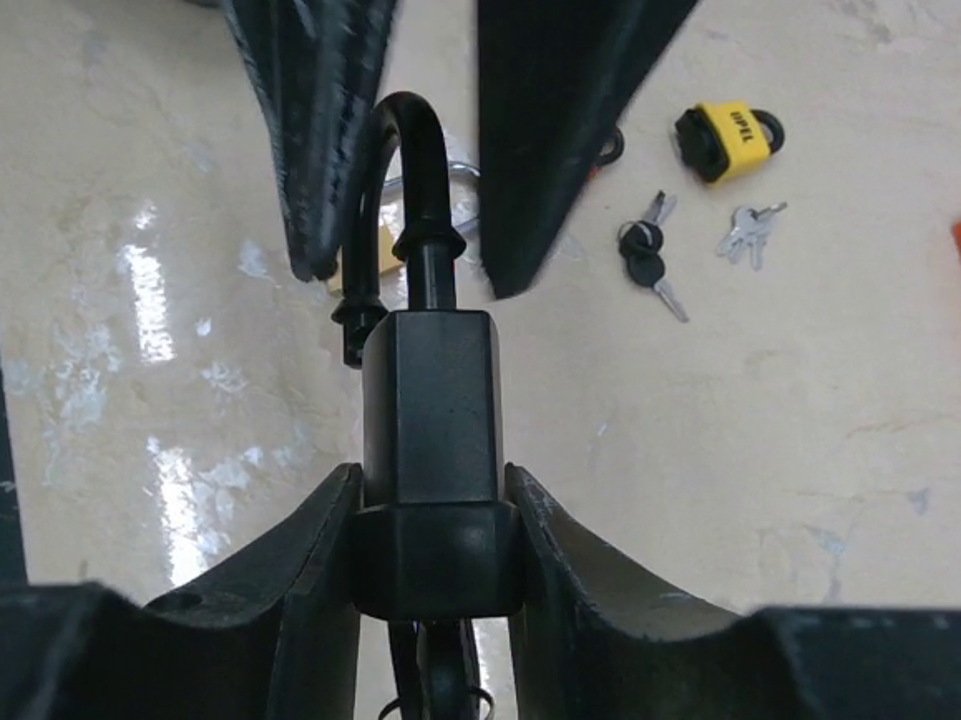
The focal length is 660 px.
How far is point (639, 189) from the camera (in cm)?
41.4
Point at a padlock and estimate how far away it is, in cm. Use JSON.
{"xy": [726, 138], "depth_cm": 39.4}
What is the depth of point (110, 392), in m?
0.35
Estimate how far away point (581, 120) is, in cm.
10.7
